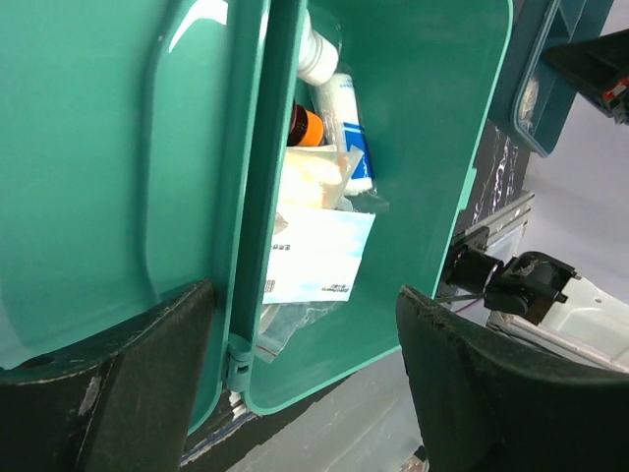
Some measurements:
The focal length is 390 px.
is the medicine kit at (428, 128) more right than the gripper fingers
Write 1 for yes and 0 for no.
1
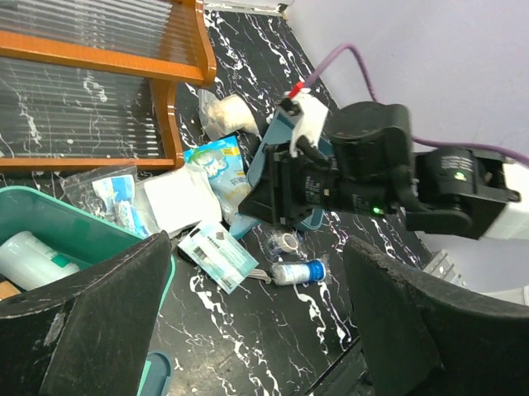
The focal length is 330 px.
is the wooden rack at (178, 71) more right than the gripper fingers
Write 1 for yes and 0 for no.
0
